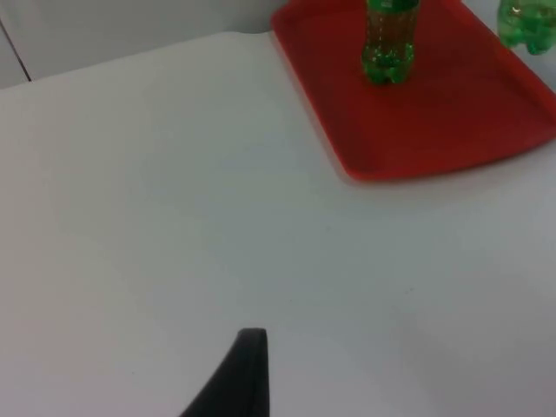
- the point at (254,87) distance from lens: 666 millimeters.
- the point at (119,89) distance from lens: 681 millimeters.
- the point at (539,213) distance from lens: 507 millimeters.
- the point at (182,48) distance from lens: 734 millimeters.
- the point at (476,327) distance from lens: 435 millimeters.
- the point at (252,346) distance from lens: 105 millimeters.
- camera range to the point at (40,395): 421 millimeters.
- Euclidean the point at (40,395)–the point at (182,48): 489 millimeters.
